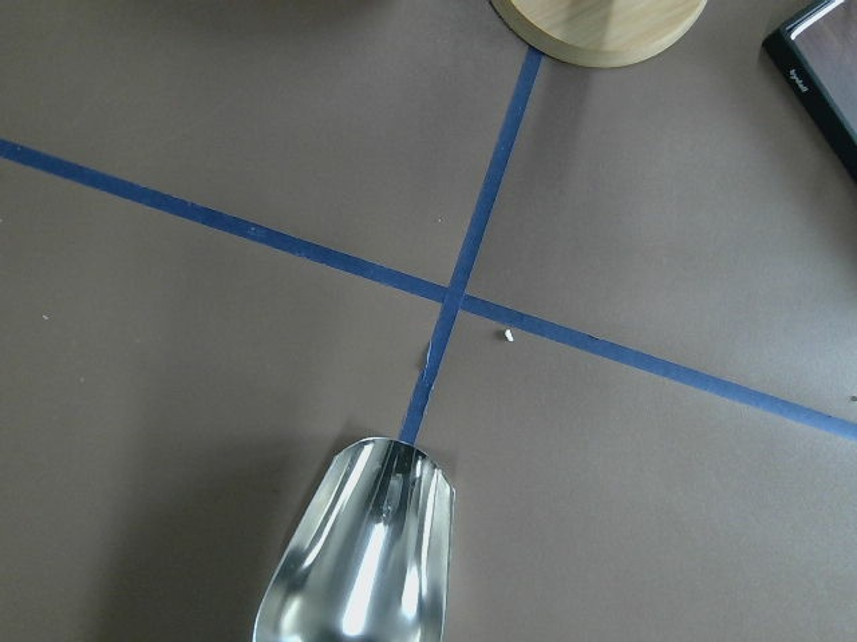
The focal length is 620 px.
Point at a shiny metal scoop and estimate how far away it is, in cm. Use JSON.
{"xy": [343, 551], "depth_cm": 33.0}
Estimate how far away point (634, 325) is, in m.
0.372
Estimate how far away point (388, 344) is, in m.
0.360
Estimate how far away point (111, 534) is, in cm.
34.6
